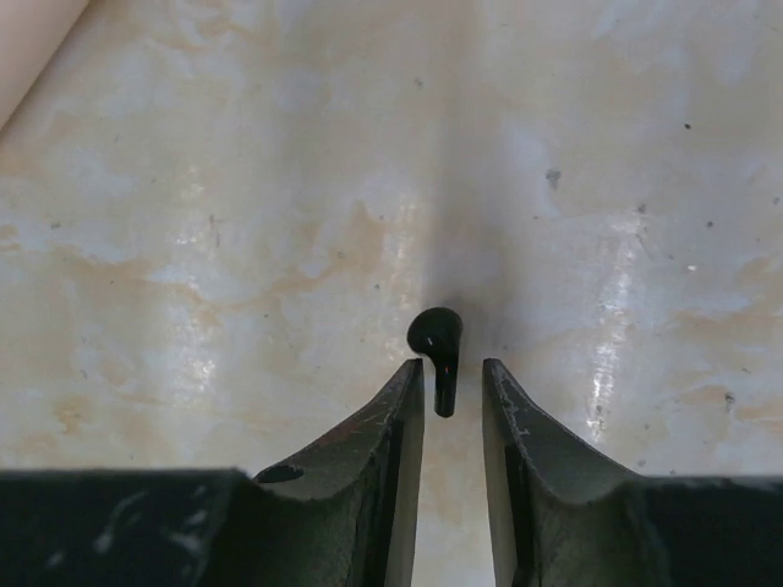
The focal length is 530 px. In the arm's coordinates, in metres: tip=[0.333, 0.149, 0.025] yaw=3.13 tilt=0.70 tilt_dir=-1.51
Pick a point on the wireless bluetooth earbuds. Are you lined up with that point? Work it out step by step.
Wireless bluetooth earbuds: at (434, 340)
Spot straight below the gripper: (454, 368)
Error right in the image ≈ -0.005 m
Error up in the image ≈ 0.009 m
Image right, in the arm's axes = (cos(yaw), sin(yaw)) = (cos(3.13), sin(3.13)) = (-1.000, 0.012)
Image up, in the arm's axes = (-sin(yaw), cos(yaw)) = (-0.012, -1.000)
Move = error right × image right + error up × image up = -0.005 × (-1.000, 0.012) + 0.009 × (-0.012, -1.000) = (0.005, -0.009) m
Goal = tip + move = (0.333, 0.149) + (0.005, -0.009) = (0.338, 0.140) m
Length of the move = √(0.005² + (-0.009)²) = 0.010 m
Lined up (within 0.02 m)? 0.010 < 0.02, so yes
